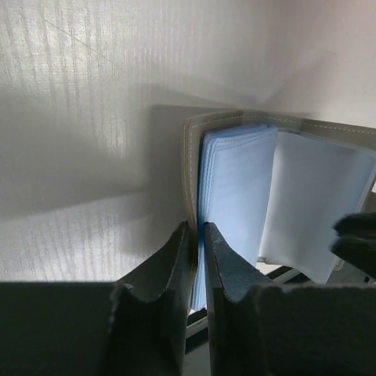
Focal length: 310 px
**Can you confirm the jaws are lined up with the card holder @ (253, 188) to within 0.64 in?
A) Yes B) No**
B)

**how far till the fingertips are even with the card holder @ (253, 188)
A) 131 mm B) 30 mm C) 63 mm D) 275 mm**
B)

